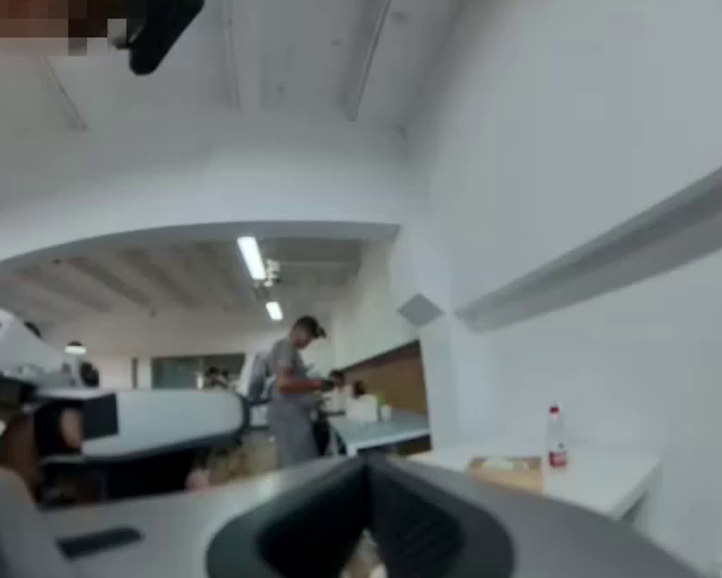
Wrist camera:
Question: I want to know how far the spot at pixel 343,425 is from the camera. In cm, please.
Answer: 203

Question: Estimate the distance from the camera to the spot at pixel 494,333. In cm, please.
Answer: 131

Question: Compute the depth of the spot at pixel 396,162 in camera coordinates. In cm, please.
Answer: 195

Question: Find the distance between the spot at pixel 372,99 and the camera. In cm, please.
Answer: 184

